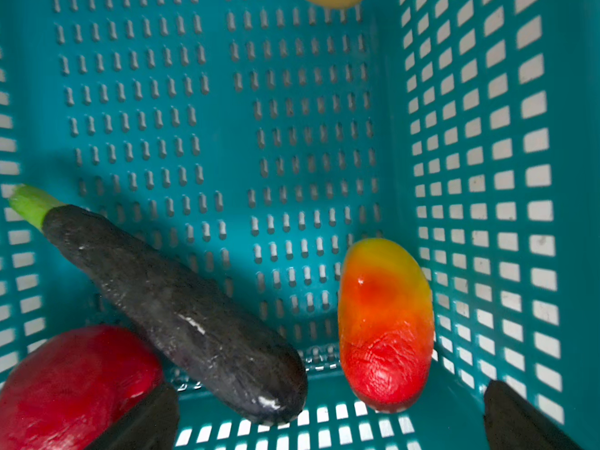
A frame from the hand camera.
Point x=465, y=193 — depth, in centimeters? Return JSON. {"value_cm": 12.7}
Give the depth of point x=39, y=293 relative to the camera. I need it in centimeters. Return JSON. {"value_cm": 17.3}
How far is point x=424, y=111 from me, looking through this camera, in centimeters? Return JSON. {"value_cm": 14.9}
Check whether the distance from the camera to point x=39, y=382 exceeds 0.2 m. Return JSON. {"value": false}
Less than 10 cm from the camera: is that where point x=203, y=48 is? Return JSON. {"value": false}
